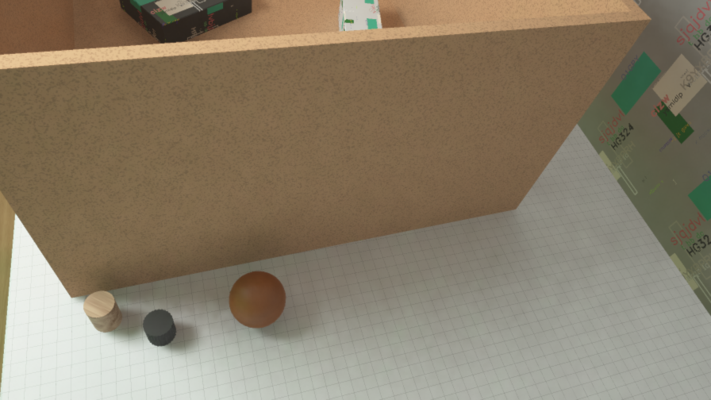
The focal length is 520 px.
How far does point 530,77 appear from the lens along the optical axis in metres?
0.350

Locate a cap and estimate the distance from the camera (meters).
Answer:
(159, 328), 0.372 meters

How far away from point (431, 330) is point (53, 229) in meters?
0.285

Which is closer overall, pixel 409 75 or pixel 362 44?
pixel 362 44

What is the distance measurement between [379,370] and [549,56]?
0.842 ft

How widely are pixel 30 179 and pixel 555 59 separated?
1.072 ft

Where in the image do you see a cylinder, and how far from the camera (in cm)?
(102, 311), 36.5 cm

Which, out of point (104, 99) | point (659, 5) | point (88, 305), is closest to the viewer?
point (104, 99)

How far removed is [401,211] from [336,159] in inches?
4.31

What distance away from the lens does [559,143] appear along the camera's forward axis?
0.435 meters

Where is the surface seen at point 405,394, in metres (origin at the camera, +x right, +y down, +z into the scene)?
(0.037, 0.147, 0.392)

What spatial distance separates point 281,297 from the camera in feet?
1.267

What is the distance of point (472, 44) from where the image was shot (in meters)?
0.306

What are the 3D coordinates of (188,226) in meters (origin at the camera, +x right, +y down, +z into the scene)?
(-0.118, 0.019, 0.367)

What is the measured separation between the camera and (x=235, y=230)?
39.0 centimetres

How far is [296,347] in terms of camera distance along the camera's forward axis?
1.313 ft

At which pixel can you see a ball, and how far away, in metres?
(257, 299), 0.374 metres

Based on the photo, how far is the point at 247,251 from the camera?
16.52 inches

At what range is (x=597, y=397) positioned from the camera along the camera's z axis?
41.5 centimetres

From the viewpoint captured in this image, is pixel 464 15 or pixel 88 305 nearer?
pixel 88 305
